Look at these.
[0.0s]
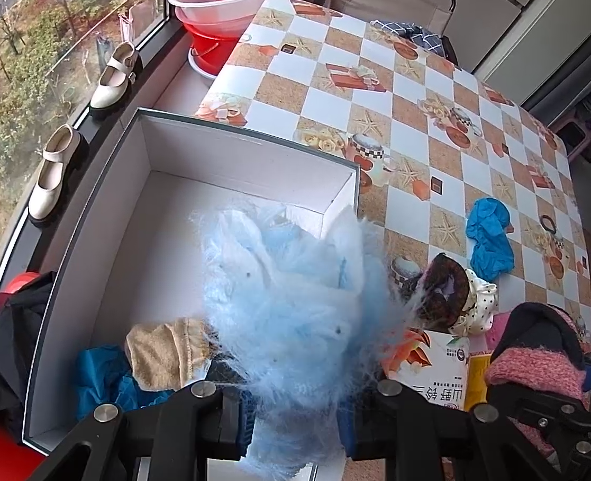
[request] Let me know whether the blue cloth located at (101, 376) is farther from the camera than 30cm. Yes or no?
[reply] no
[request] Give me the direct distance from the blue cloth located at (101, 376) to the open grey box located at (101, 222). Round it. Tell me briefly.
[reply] Close to 12cm.
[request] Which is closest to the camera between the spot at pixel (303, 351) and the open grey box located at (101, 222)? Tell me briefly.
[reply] The spot at pixel (303, 351) is the nearer one.
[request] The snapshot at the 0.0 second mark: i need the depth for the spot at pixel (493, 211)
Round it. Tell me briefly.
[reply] It's 39cm away.
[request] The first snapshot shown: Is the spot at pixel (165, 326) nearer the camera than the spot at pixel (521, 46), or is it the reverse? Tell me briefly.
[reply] The spot at pixel (165, 326) is closer to the camera.
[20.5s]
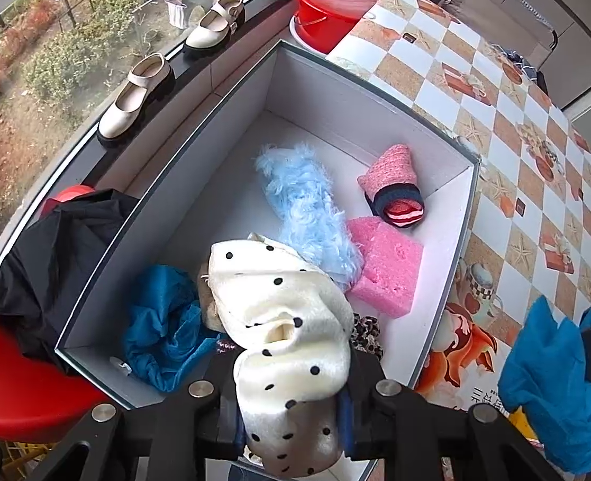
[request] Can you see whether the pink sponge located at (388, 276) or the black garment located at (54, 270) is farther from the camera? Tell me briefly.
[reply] The black garment is the more distant one.
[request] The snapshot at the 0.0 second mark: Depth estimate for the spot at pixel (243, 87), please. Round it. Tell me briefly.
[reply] 40cm or so.
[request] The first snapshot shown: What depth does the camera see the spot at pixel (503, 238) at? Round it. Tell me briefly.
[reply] Depth: 38cm.
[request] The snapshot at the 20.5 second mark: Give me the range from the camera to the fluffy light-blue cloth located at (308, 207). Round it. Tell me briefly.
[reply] The depth is 25cm.
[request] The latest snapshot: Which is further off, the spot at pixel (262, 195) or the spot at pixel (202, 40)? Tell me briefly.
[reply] Looks like the spot at pixel (202, 40).
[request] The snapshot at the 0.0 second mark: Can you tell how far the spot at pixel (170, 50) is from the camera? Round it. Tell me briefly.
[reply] 93cm or so.
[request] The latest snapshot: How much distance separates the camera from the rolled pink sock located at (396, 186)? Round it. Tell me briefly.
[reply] The rolled pink sock located at (396, 186) sits about 27cm away.
